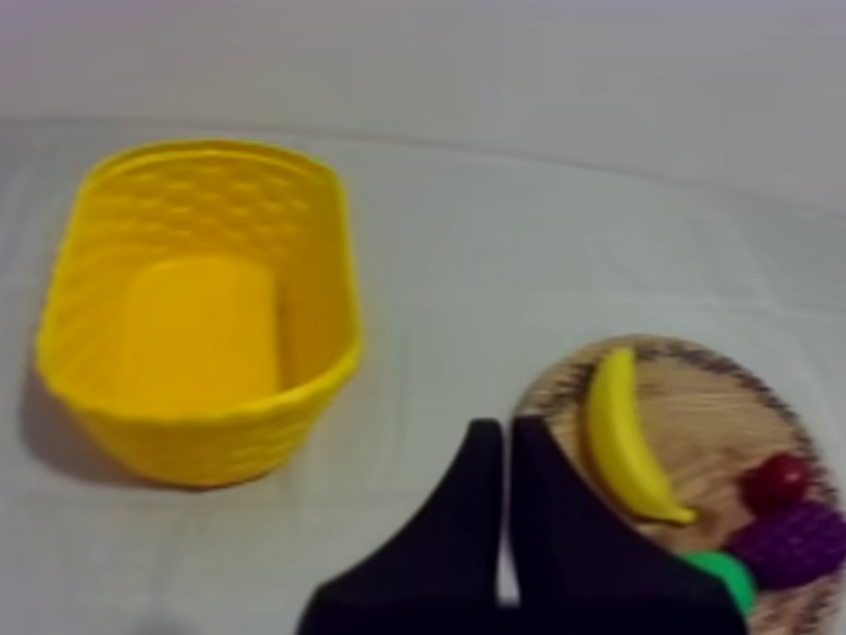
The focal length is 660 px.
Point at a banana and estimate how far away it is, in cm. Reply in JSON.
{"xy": [634, 477], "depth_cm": 46.6}
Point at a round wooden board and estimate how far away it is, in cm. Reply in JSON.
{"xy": [716, 417], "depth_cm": 57.1}
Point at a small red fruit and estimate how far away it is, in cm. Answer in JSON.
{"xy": [775, 483], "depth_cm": 49.5}
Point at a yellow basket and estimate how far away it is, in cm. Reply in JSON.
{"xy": [200, 343], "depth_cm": 45.0}
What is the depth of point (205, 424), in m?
0.307
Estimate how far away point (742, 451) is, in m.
0.556
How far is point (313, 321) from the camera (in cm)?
45.1
